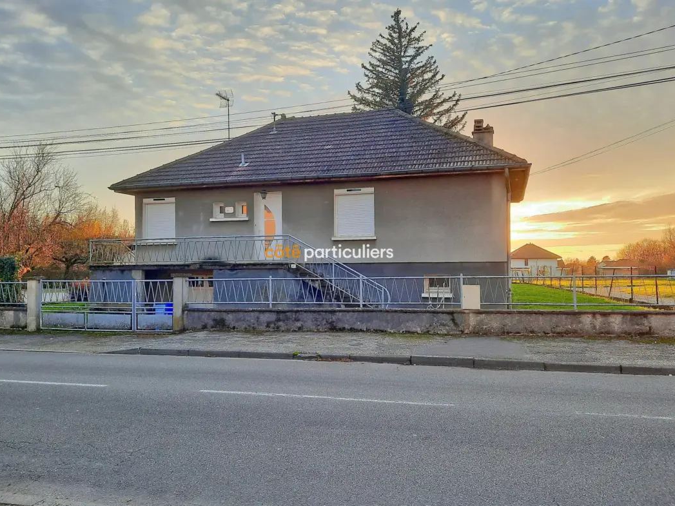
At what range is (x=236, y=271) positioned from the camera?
1697cm

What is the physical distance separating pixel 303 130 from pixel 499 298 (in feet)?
36.3

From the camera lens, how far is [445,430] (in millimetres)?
5274

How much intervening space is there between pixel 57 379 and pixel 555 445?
7524 mm

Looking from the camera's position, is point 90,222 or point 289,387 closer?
point 289,387

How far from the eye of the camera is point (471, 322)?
39.7 ft

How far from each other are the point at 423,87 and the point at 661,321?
30141 millimetres

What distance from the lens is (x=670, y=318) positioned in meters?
11.1

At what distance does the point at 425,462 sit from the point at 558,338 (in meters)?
8.40

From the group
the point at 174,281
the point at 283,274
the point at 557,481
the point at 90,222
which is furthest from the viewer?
the point at 90,222

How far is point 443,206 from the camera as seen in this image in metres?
17.0

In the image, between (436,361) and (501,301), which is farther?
(501,301)

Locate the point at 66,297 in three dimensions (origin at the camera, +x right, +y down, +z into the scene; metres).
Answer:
(-8.37, 1.37, 14.93)

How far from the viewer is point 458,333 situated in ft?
39.7

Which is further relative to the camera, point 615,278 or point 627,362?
point 615,278

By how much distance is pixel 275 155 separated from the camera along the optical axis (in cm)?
1999

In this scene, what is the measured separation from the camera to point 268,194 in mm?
18739

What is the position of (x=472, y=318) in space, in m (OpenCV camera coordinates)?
(3.34, 1.60, 12.11)

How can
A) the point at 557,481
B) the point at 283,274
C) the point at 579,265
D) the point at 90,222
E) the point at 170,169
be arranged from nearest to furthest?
the point at 557,481 < the point at 283,274 < the point at 170,169 < the point at 579,265 < the point at 90,222

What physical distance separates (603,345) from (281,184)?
1190cm

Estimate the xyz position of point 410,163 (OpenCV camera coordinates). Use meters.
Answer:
(2.59, -3.16, 17.29)

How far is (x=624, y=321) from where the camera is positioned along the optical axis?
11.4 metres

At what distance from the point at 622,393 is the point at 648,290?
8.80m
